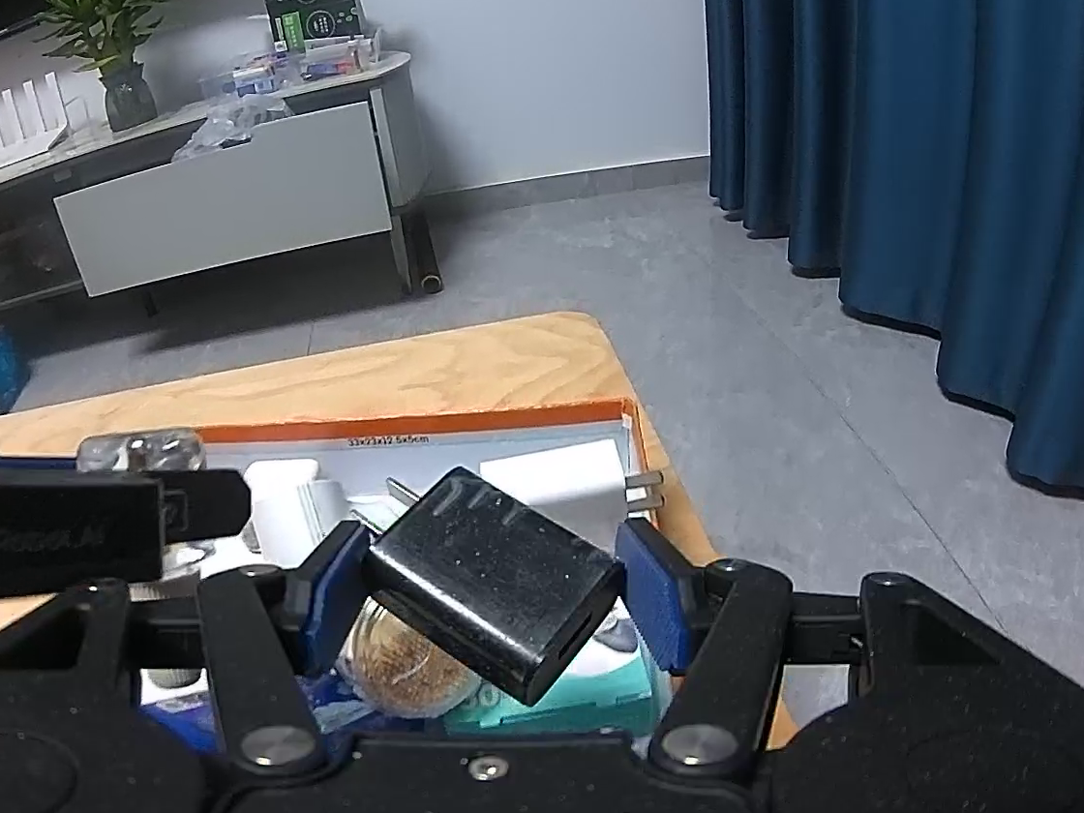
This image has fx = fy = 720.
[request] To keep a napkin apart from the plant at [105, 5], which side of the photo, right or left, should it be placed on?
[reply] Right
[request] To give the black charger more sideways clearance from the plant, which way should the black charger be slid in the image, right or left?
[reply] Right
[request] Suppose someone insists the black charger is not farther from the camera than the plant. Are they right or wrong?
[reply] Right
